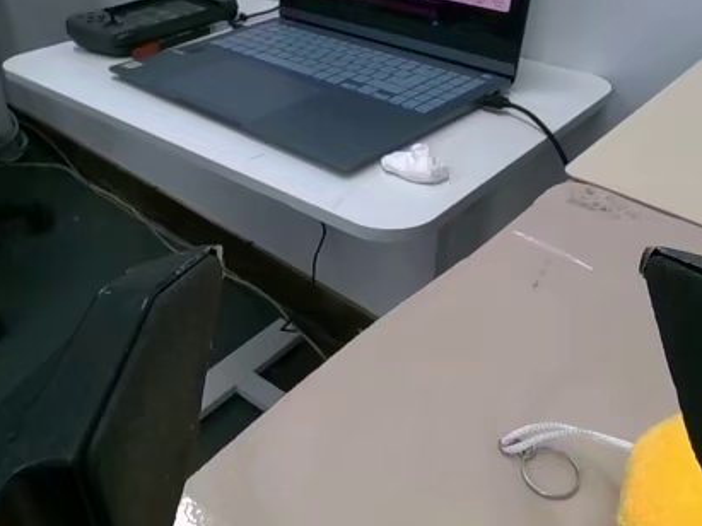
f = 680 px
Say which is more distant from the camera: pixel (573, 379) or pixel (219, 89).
Pixel (219, 89)
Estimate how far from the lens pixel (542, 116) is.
59.8 cm
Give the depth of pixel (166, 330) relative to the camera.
8.0 cm
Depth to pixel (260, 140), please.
56.1 cm
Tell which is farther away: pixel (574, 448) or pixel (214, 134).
Pixel (214, 134)
